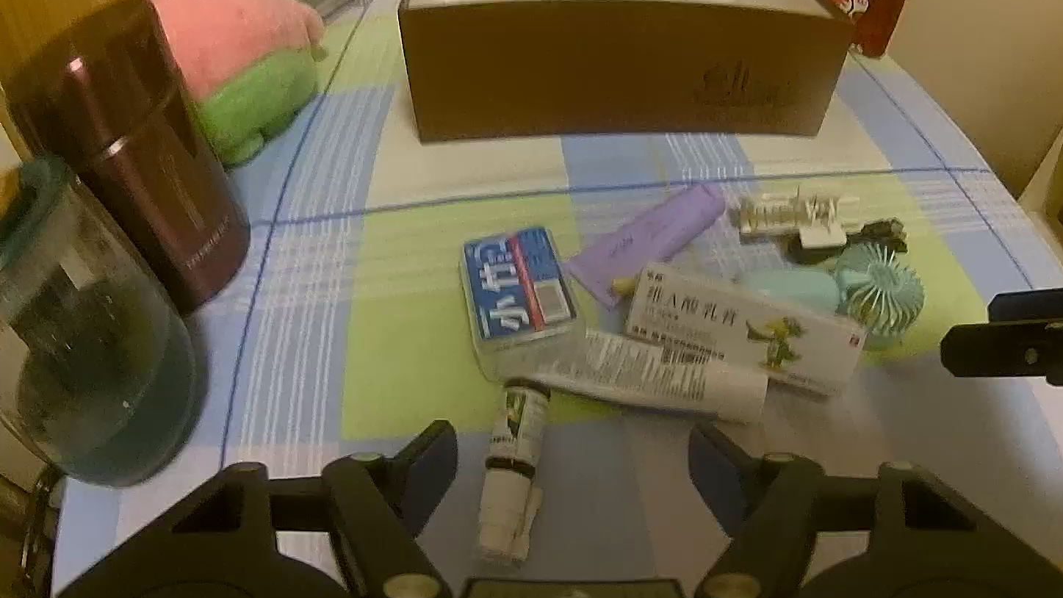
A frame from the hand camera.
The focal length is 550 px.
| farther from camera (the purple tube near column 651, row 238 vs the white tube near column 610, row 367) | the purple tube |
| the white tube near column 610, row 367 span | 11 cm |
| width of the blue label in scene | 5 cm |
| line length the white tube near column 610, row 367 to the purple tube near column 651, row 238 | 9 cm |
